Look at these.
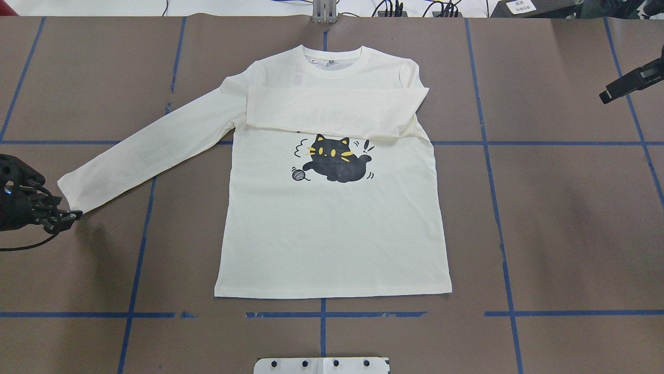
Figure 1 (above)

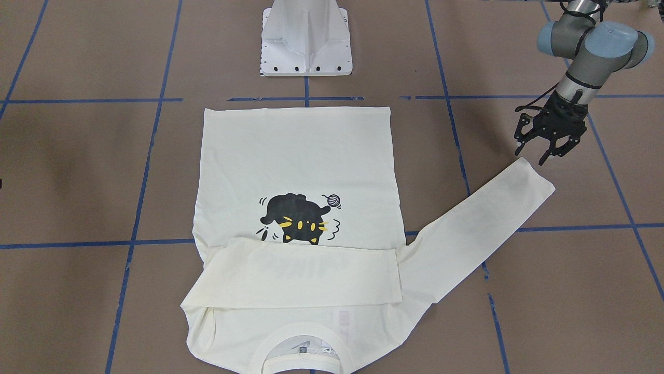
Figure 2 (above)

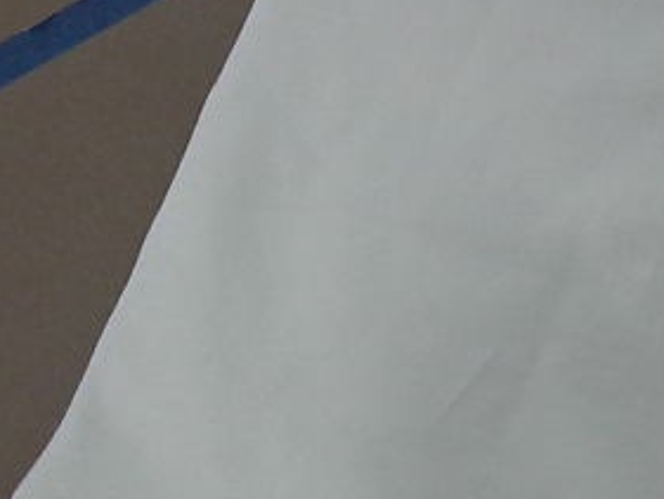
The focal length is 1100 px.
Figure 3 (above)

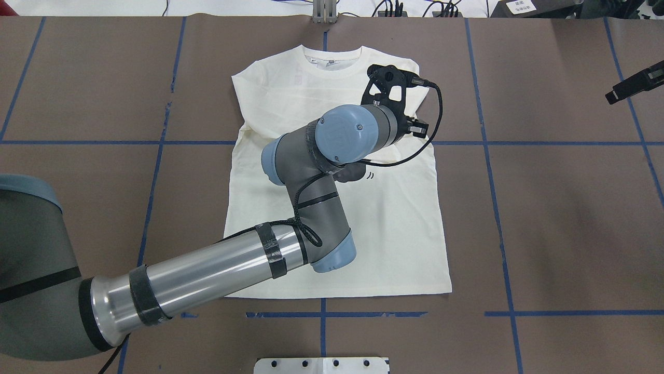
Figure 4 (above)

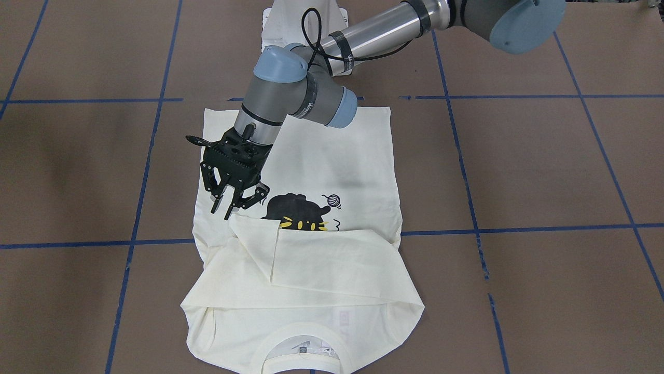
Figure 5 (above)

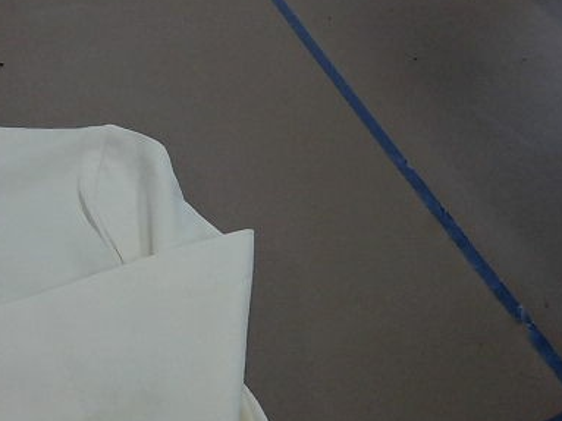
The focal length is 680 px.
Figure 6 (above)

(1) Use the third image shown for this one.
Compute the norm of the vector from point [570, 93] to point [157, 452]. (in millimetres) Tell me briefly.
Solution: Somewhere around 104 mm.
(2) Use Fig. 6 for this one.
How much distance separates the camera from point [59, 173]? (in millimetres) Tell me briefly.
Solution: It's about 367 mm away.
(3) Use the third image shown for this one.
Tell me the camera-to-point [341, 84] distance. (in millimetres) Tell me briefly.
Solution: 225 mm from the camera.
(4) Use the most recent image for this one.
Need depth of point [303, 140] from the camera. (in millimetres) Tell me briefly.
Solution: It's about 433 mm away.
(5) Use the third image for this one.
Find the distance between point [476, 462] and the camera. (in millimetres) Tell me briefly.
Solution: 195 mm.
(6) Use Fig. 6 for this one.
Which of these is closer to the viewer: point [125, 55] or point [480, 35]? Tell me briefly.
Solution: Point [125, 55] is in front.
